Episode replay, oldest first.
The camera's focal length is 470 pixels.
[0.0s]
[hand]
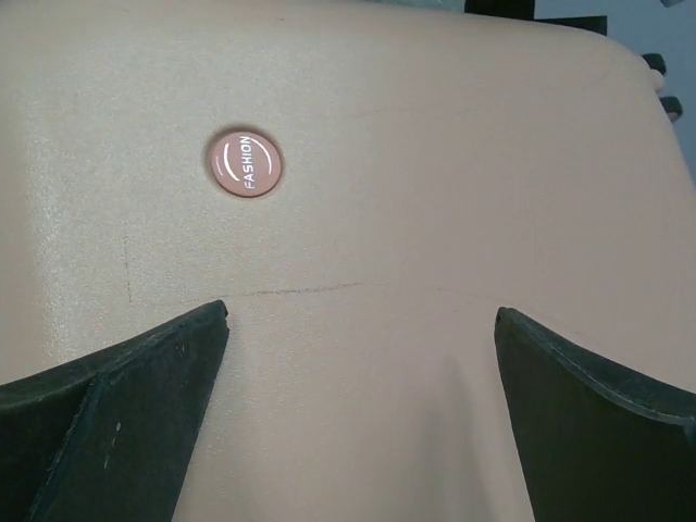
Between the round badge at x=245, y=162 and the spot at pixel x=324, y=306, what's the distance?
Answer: approximately 0.061 m
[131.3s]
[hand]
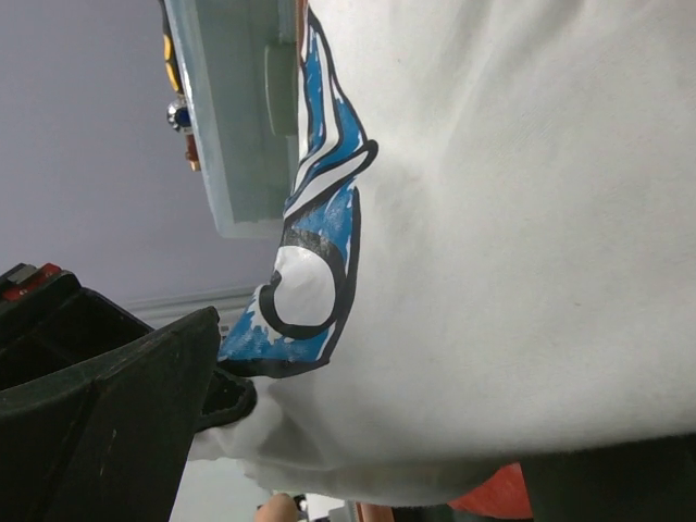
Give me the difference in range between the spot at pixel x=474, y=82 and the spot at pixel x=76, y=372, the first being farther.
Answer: approximately 0.027 m
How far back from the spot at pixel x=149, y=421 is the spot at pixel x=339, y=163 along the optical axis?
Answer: approximately 0.102 m
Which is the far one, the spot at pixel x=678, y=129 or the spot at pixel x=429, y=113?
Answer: the spot at pixel x=429, y=113
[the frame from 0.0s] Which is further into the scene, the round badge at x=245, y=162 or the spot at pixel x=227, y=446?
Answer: the round badge at x=245, y=162
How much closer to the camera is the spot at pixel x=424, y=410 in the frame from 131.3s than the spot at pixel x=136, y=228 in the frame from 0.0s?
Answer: 0.049 m
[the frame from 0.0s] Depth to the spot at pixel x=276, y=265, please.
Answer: approximately 0.170 m
